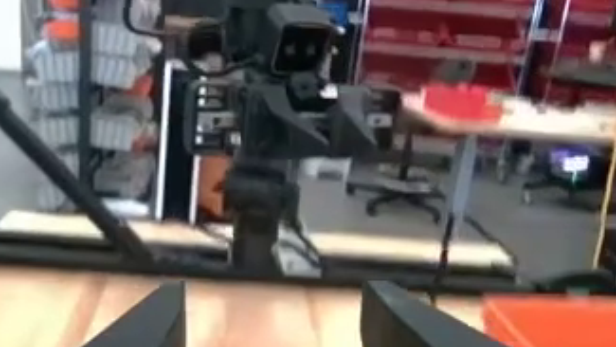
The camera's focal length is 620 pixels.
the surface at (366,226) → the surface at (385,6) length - 1621 mm
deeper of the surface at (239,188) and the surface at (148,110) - The surface at (148,110)
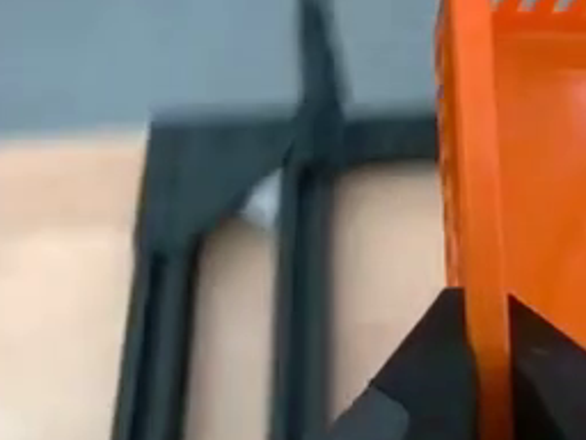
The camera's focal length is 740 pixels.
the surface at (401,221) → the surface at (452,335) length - 225 mm
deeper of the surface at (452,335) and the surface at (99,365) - The surface at (99,365)
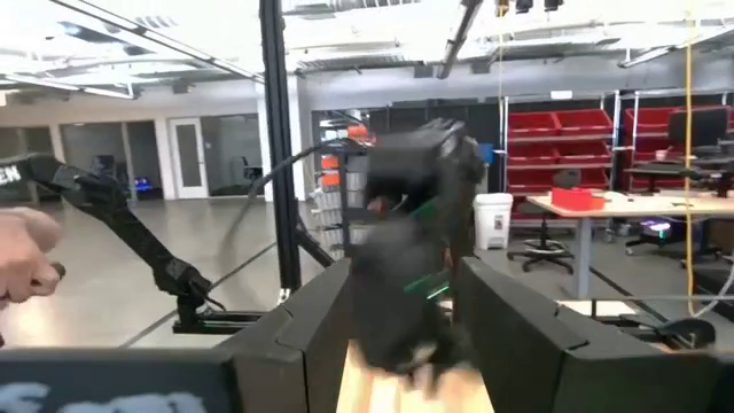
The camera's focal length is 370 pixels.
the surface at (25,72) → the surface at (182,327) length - 5626 mm
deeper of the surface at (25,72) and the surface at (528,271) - The surface at (25,72)
